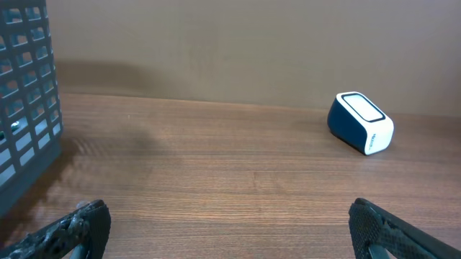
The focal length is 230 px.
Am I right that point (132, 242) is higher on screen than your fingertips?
No
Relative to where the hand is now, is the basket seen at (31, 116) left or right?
Left
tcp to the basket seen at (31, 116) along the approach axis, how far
Approximately 7.6 in
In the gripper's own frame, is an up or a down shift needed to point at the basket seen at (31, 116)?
Down
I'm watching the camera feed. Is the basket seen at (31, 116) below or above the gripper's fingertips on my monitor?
Above
